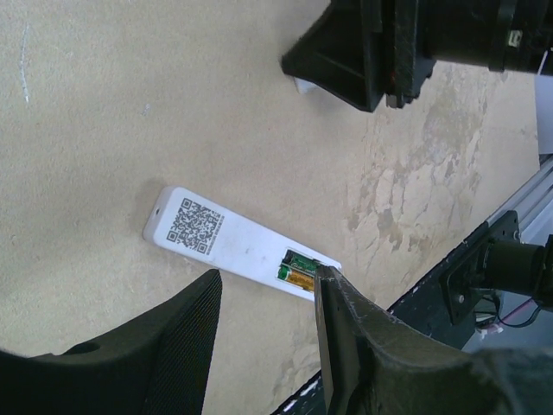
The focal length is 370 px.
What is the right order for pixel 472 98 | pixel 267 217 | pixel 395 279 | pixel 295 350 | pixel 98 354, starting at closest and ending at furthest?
1. pixel 98 354
2. pixel 267 217
3. pixel 295 350
4. pixel 395 279
5. pixel 472 98

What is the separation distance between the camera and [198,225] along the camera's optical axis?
0.711ft

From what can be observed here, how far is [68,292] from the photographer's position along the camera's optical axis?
199 millimetres

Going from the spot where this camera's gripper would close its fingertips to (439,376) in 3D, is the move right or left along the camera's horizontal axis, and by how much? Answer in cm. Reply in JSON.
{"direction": "right", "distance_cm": 2.0}

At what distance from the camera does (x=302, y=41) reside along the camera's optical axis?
0.238 metres

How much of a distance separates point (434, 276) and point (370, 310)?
0.353m

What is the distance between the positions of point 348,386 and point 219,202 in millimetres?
180

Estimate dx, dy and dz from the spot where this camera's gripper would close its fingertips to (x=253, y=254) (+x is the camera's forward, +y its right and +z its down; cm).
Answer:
(9.2, -1.3, 0.5)

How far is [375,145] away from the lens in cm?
33.8

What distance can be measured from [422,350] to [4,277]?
0.641ft

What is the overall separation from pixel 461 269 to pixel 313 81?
311mm

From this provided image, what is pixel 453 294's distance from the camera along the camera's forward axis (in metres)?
0.426

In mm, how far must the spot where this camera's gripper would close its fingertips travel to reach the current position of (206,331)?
44

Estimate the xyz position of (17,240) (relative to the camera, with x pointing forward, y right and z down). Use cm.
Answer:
(18.4, -12.6, 1.6)

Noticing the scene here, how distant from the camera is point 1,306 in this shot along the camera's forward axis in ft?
0.598

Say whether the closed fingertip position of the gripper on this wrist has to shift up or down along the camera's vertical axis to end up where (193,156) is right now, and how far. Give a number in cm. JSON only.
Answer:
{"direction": "up", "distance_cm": 5.8}

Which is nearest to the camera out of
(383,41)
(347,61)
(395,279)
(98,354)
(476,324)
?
(98,354)

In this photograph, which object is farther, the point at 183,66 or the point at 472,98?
the point at 472,98

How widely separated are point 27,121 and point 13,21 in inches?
1.81

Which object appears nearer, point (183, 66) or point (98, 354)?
point (98, 354)

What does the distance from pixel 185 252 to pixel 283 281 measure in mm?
78

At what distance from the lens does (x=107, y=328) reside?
21.1cm

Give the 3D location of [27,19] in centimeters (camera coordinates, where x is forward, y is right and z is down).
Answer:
(18.1, -11.8, -8.9)

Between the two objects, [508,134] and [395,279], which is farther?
[508,134]

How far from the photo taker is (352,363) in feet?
0.246

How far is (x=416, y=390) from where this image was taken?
47 mm

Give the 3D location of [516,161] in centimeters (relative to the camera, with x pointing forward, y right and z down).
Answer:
(53.0, 35.5, -6.8)
